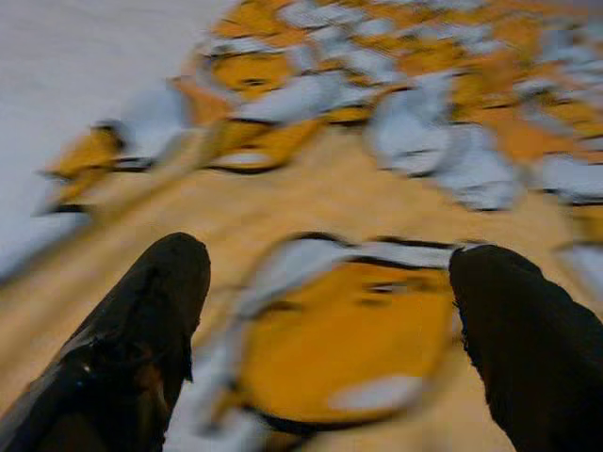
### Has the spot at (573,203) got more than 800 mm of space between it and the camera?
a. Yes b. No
b. No

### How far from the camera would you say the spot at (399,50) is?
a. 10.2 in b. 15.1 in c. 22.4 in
c. 22.4 in

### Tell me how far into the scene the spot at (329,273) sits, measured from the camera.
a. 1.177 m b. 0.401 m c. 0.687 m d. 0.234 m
d. 0.234 m

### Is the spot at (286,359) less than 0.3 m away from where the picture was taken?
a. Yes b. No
a. Yes

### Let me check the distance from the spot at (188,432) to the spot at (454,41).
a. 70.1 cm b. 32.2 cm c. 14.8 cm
a. 70.1 cm

